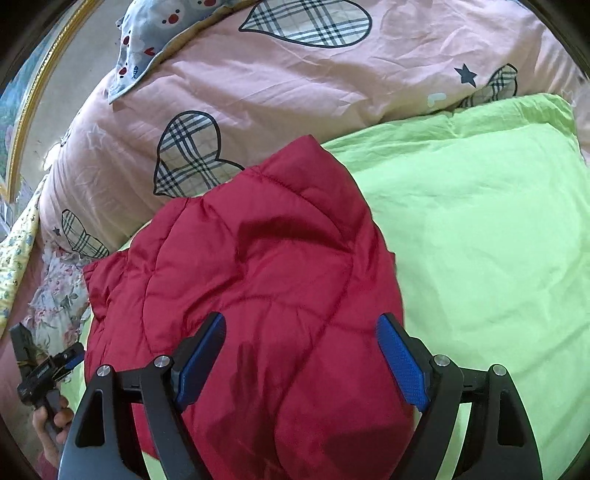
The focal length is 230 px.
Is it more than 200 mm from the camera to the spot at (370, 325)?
no
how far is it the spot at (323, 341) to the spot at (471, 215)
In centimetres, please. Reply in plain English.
A string stretched from the spot at (323, 341) to the spot at (471, 215) would measure 19.4 cm.
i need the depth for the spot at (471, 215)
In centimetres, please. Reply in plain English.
Along the camera's viewing axis, the spot at (471, 215) is 18.2 cm out.
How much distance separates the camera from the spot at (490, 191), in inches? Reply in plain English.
The spot at (490, 191) is at a depth of 7.2 in.
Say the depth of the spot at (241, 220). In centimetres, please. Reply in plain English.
Relative to the camera, the spot at (241, 220) sits at a depth of 16.7 cm.
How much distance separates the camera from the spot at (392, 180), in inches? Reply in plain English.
From the lens, the spot at (392, 180) is about 9.9 in away.
